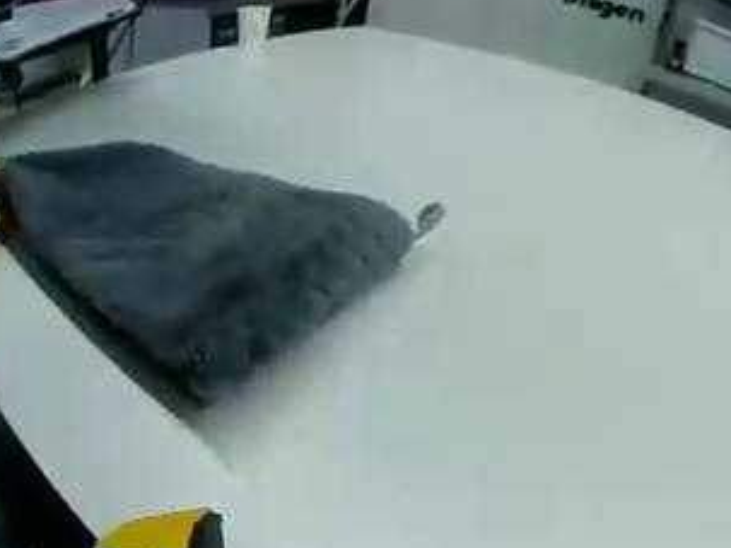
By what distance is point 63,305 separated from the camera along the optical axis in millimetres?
304

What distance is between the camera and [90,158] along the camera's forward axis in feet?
1.324

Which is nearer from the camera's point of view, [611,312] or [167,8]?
[611,312]

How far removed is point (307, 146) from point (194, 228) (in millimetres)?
237

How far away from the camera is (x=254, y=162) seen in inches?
19.42

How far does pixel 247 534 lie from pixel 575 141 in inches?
24.54

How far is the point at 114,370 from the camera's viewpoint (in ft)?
0.861

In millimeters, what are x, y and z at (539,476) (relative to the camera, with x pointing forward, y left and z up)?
(216, -78, -96)

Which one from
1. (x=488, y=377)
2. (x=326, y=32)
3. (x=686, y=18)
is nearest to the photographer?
(x=488, y=377)

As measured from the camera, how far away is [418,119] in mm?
635

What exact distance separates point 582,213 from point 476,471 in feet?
1.025

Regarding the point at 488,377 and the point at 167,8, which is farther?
the point at 167,8

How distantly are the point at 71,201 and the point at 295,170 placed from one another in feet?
0.705

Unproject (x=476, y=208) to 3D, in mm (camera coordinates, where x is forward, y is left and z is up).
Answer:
(436, -96, 57)

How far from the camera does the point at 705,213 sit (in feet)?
1.583

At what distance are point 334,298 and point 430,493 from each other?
122 mm

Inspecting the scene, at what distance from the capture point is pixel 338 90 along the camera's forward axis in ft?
2.374

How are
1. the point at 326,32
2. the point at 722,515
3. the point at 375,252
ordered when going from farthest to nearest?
the point at 326,32, the point at 375,252, the point at 722,515

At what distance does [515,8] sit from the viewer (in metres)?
2.483

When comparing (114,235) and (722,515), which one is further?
(114,235)

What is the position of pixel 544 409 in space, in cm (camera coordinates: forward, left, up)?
(25.1, -9.3, -7.2)

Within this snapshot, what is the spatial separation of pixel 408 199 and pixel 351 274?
6.42 inches

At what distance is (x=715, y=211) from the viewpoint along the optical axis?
1.622 ft
